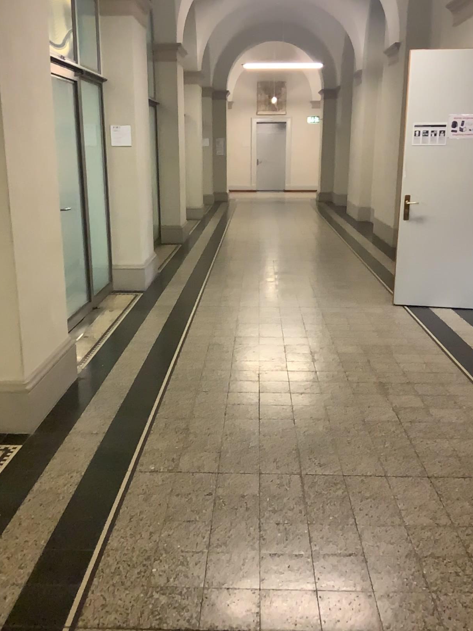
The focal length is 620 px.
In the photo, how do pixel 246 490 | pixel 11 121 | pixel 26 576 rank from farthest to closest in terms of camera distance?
pixel 11 121, pixel 246 490, pixel 26 576

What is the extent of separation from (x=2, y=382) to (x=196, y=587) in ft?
5.64

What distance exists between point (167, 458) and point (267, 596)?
3.54 ft

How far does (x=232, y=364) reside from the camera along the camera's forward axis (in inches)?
177

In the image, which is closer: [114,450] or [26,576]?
[26,576]

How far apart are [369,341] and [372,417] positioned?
4.71 ft

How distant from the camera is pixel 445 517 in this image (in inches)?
104

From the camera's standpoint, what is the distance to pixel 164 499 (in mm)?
2784

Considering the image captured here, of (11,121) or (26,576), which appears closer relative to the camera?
(26,576)

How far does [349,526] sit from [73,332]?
8.78ft

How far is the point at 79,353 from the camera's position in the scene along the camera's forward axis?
170 inches

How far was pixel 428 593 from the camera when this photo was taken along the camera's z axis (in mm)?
2207

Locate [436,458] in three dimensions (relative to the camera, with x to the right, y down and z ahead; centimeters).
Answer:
(100, 71, 313)

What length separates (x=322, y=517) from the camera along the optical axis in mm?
2654

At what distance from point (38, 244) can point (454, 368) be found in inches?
114

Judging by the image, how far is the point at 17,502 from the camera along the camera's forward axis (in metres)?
2.76

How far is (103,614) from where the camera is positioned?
2117mm

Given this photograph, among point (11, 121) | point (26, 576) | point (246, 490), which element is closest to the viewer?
point (26, 576)

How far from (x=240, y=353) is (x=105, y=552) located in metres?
2.45

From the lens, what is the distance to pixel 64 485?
114 inches

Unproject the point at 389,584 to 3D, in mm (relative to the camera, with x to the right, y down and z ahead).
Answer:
(549, 961, 2252)

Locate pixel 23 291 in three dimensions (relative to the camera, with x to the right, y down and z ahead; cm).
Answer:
(-115, -13, 337)
